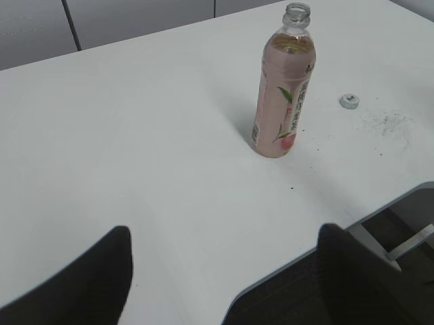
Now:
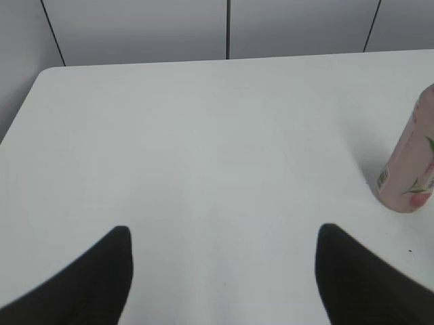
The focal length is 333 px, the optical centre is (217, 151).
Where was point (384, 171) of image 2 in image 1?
[255, 126]
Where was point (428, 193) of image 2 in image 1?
[293, 134]
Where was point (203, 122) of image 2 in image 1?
[69, 125]
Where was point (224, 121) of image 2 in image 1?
[93, 118]
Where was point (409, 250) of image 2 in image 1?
[291, 188]
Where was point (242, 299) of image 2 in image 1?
[160, 291]
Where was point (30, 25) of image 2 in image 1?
out of view
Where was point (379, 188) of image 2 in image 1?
[255, 142]
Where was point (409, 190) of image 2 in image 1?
[278, 136]
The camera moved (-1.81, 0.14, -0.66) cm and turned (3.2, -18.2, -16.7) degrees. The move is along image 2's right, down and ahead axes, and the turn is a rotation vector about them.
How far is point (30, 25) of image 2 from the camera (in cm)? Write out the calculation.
Match in image 1: out of view, so can't triangulate
Estimated depth ≈ 68.5 cm
